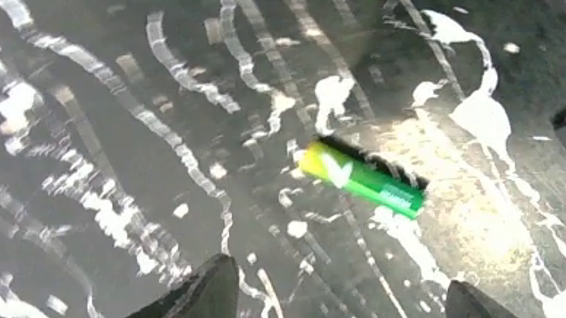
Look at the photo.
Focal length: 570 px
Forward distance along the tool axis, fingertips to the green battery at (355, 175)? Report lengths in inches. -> Around 2 in to go.
